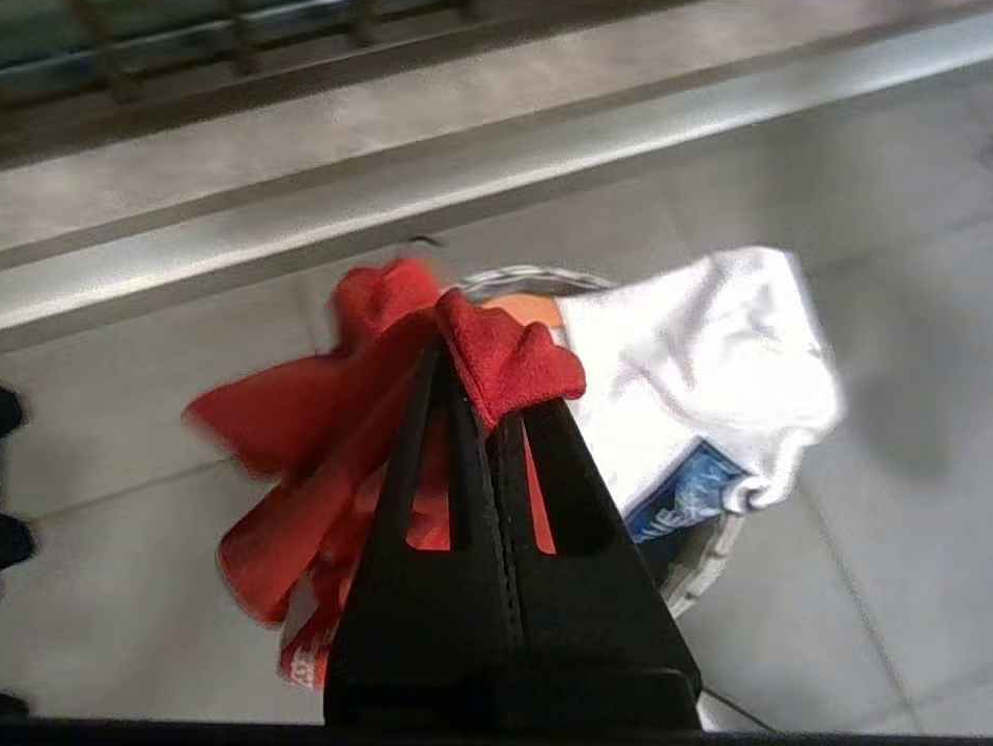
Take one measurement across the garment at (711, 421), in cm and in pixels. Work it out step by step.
Physical size ≈ 22.2 cm
Edge pixels: (669, 273), (738, 512)
Size in pixels = √((738 − 669)² + (512 − 273)²) = 249 px
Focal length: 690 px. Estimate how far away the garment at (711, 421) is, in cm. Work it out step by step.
Distance = focal length × physical size ÷ size in pixels = 690 × 22.2 ÷ 249 = 61.5 cm
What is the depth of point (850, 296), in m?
1.06
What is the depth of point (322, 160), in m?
0.78
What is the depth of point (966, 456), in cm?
100.3
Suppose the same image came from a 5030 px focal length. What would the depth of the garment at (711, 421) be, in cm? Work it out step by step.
Distance = focal length × physical size ÷ size in pixels = 5030 × 22.2 ÷ 249 = 448.5 cm
